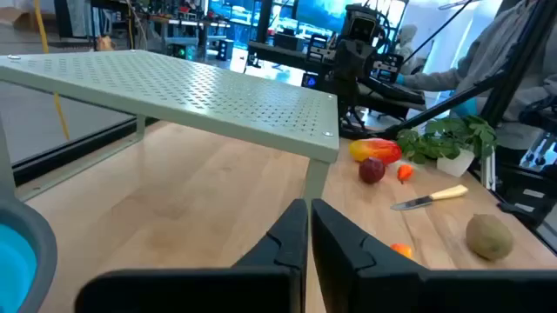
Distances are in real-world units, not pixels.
**how far apart the spot at <113, 160> and the spot at <340, 100>**
20.1 inches.

**how far apart the spot at <466, 180> and the spot at <310, 137>**
22.9 inches.

**how far apart the spot at <169, 33> and the spot at <81, 79>**
183.9 inches.

**Which of the spot at <310, 137> and the spot at <340, 100> is the camera farther from?**
The spot at <340, 100>.

**From the camera's point of view, which is nearer: the spot at <169, 33> or the spot at <54, 216>?**
The spot at <54, 216>.

**Guess how far the spot at <81, 79> is from the lens.**
9.4 inches.

